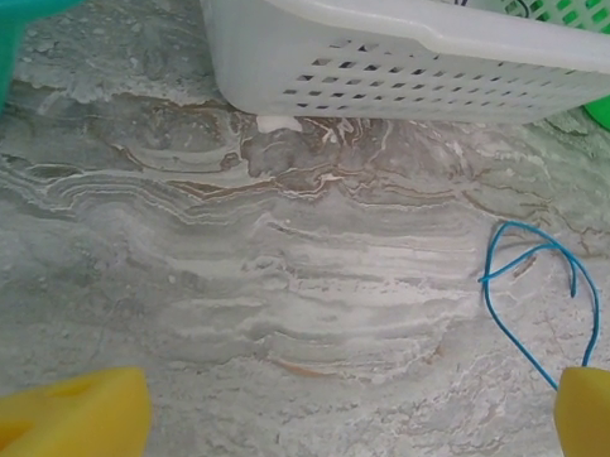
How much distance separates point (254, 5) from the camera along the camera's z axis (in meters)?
0.143

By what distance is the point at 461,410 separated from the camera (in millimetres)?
206

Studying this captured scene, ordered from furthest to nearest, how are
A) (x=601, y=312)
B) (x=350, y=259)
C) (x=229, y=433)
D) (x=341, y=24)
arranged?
(x=601, y=312) → (x=350, y=259) → (x=229, y=433) → (x=341, y=24)

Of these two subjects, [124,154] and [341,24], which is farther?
[124,154]

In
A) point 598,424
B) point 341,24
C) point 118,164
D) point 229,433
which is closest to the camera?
point 598,424

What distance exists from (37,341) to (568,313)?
23.8 centimetres

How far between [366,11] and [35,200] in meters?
0.130

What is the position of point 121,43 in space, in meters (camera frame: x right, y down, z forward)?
(-0.078, -0.079, 0.213)

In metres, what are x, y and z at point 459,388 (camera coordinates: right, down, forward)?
(0.066, 0.068, 0.210)

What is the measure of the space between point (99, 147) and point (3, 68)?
58 mm

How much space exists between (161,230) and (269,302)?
0.049m

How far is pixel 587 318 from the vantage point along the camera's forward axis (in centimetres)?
25.4

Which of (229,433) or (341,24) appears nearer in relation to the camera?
(341,24)

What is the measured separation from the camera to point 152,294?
18.0 cm

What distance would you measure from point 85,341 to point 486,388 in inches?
6.38

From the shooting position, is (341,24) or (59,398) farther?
(341,24)

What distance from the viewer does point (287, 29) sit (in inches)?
5.72

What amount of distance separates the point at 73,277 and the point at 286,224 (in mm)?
81

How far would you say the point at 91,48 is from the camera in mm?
207

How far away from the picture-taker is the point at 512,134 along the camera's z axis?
0.289 m

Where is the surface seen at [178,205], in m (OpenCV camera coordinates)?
(-0.048, -0.009, 0.196)

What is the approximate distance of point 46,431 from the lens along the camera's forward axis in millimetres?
72

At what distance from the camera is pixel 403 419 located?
19.5 cm
